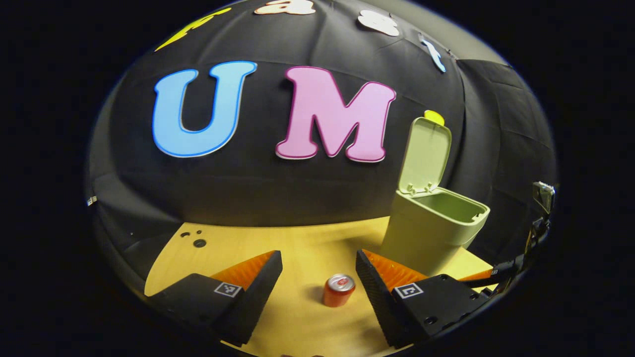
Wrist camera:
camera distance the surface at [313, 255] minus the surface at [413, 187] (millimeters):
112
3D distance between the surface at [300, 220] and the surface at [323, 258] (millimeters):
179
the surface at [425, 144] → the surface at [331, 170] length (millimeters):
294
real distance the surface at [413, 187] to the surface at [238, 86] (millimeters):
549
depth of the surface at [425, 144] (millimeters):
311
